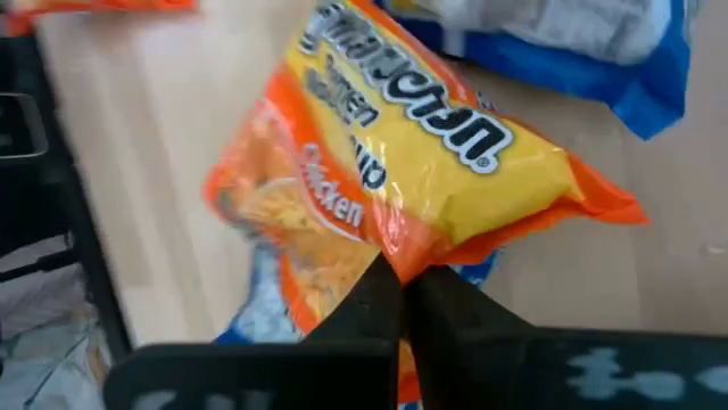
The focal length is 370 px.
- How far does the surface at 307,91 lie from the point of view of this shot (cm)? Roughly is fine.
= 13
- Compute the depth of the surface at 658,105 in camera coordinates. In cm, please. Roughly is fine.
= 10
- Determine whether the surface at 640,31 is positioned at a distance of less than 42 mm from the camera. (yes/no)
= No.
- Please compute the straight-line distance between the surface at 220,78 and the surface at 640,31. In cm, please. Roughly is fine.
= 18
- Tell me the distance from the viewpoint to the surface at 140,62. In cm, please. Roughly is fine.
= 22
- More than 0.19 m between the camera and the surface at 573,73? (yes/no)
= No.
